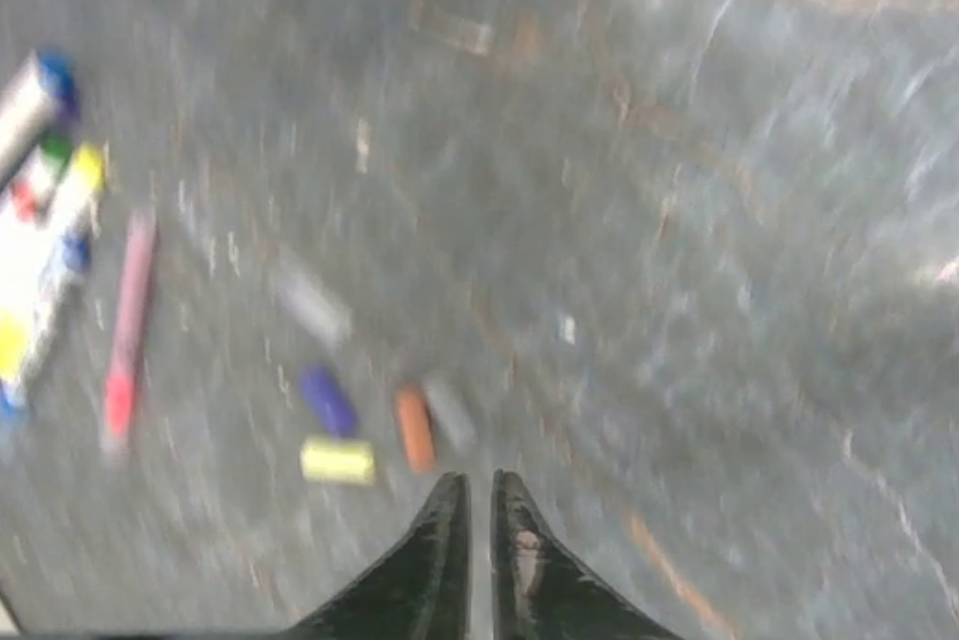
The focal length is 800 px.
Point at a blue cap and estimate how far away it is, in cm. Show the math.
Position in the image: (50, 60)
Edge pixels: (47, 48), (69, 108)
Span in the image = √((69 − 47)² + (108 − 48)²) = 64 px
Physical span ≈ 2.8 cm
Depth = focal length × physical span ÷ span in the image = 800 × 2.8 ÷ 64 = 35.0 cm
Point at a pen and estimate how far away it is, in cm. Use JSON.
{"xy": [143, 221], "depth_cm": 35.5}
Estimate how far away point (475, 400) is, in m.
0.326
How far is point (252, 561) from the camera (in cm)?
38.5
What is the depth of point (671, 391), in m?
0.300
